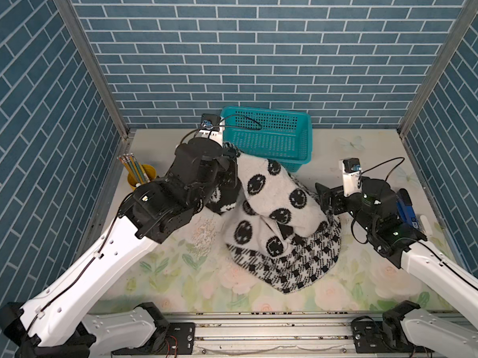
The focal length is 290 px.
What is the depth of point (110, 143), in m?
1.18
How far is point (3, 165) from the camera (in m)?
0.66
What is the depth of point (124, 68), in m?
1.04
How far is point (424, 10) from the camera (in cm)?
89.3
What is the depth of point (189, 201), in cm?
46.0
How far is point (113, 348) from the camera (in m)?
0.55
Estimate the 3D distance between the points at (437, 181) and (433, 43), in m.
0.48
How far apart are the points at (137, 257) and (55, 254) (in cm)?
58.4
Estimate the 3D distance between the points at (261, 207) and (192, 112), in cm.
58.7
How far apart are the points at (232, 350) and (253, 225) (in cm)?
31.4
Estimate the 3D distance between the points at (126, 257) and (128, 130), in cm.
94.5
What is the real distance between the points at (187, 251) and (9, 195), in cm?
47.0
